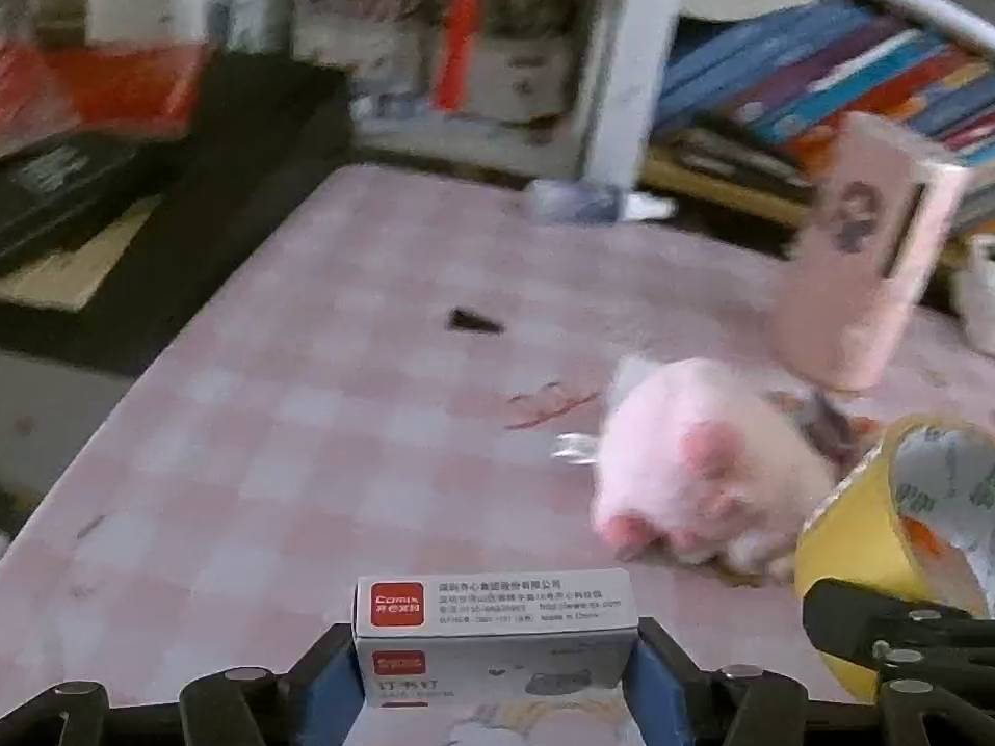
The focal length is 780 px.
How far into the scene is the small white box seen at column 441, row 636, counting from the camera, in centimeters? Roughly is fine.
Around 13cm
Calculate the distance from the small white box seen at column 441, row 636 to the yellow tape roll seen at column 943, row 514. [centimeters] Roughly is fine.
Around 18cm
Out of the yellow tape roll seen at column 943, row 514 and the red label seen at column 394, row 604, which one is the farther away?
The yellow tape roll
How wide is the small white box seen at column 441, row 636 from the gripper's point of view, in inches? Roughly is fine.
Around 1in
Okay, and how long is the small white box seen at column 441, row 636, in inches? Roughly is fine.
Around 2in
